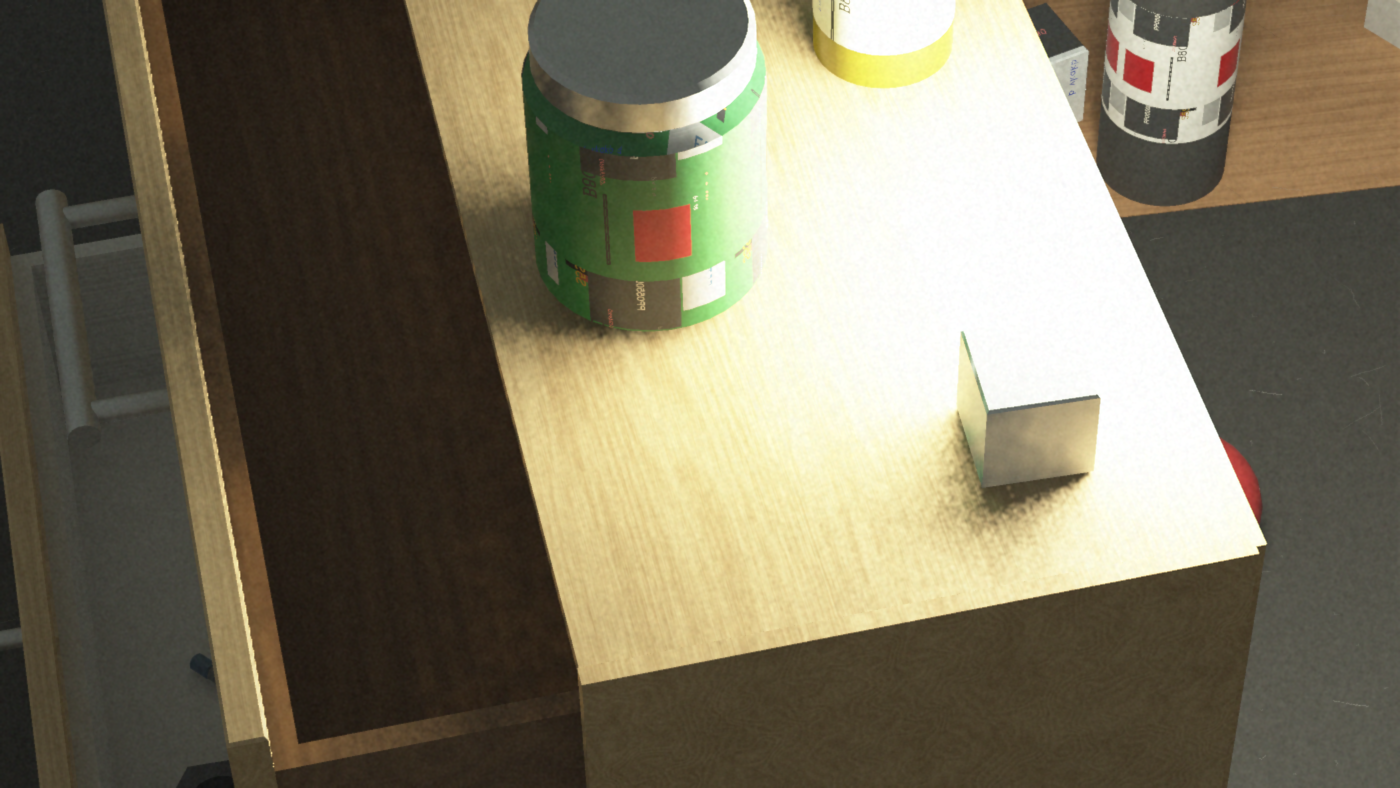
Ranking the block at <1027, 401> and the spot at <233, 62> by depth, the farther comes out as the spot at <233, 62>.
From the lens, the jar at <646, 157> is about 98.2 cm away.
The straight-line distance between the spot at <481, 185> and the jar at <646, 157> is 12.2 cm.
